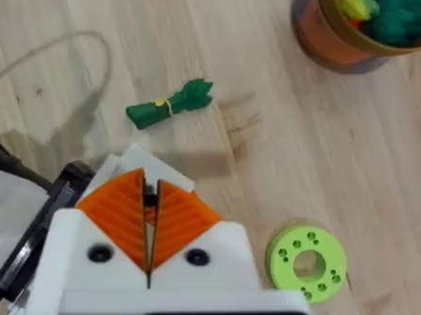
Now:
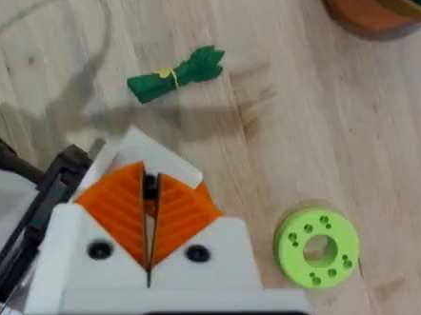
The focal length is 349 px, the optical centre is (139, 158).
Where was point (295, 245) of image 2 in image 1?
[285, 260]
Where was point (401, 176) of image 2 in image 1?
[380, 195]
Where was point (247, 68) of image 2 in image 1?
[234, 97]
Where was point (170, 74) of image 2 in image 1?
[165, 103]
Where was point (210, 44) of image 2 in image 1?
[201, 77]
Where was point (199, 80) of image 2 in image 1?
[191, 108]
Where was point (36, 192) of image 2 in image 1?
[47, 197]
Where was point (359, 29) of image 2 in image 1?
[332, 63]
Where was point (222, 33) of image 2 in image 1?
[211, 68]
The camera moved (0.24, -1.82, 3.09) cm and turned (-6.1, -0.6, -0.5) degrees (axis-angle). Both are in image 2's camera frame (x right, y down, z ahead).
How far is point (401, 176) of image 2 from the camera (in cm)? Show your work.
Same point in image 1: (380, 195)
Lens distortion: small
Without the rotation = (380, 195) rotated by (6.1, 0.6, 0.5) degrees = (384, 160)
Parallax in x = 384 - 401 = -17 px
Pixels from centre = 384 - 139 = 245 px
Depth = (focal length * move right - pixels from centre * move ahead) / parallax = (349 * 0.24 - 245 * 3.09) / (-17) = (83.76 - 757.05) / (-17) = -673.29 / (-17) = 39.6 cm
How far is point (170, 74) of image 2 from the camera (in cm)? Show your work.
Same point in image 1: (165, 103)
Lens distortion: small
Without the rotation = (165, 103) rotated by (6.1, 0.6, 0.5) degrees = (170, 64)
Parallax in y = 64 - 74 = -10 px
Pixels from centre = 64 - 158 = -94 px
Depth = (focal length * move down - pixels from centre * move ahead) / parallax = (349 * (-1.82) - (-94) * 3.09) / (-10) = (-635.18 - (-290.46)) / (-10) = -344.72 / (-10) = 34.5 cm
